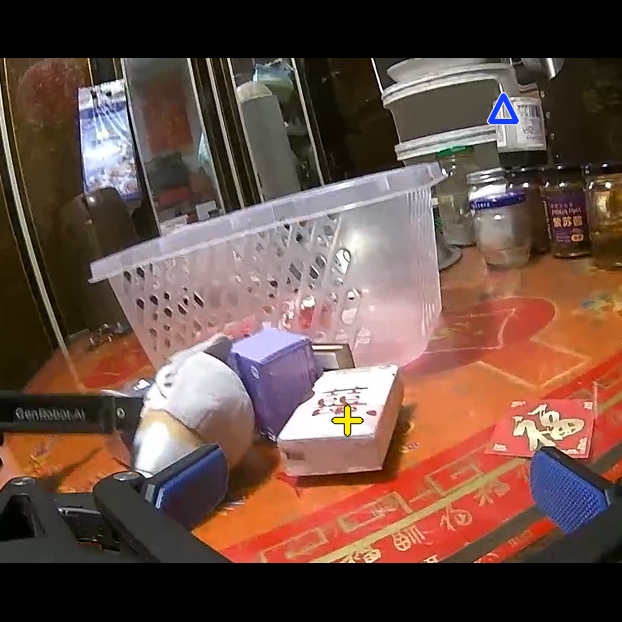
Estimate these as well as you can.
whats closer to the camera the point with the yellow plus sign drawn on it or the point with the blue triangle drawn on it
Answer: point with the yellow plus sign drawn on it
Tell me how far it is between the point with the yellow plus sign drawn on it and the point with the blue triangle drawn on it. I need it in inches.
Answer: 18.6
